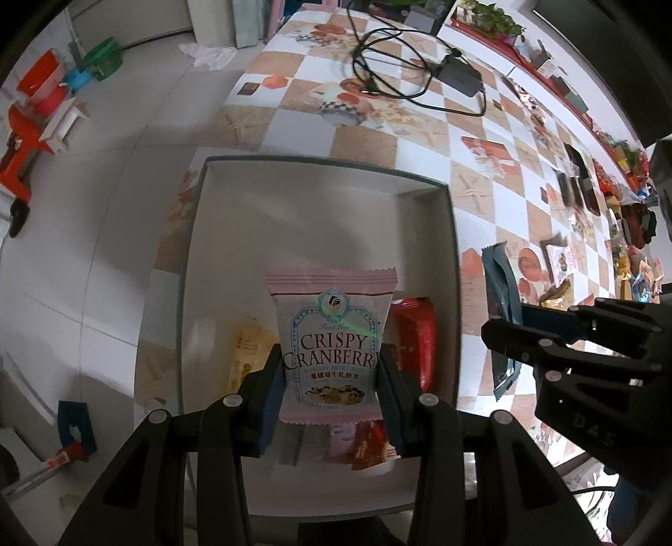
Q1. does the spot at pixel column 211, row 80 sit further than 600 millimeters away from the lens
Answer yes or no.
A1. Yes.

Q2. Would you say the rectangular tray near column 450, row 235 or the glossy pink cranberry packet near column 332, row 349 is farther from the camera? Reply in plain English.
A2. Of the rectangular tray near column 450, row 235 and the glossy pink cranberry packet near column 332, row 349, the more distant from the viewpoint is the rectangular tray.

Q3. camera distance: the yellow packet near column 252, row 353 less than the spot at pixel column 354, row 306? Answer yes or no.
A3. No.

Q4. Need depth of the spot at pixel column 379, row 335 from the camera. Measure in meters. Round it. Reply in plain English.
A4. Relative to the camera, the spot at pixel column 379, row 335 sits at a depth of 0.11 meters.

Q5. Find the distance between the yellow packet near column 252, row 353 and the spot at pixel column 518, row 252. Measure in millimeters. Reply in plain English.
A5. Measured in 3D, the distance from the yellow packet near column 252, row 353 to the spot at pixel column 518, row 252 is 310 millimeters.

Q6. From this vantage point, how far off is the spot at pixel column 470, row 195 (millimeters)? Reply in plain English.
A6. From the viewpoint of this photo, the spot at pixel column 470, row 195 is 250 millimeters away.

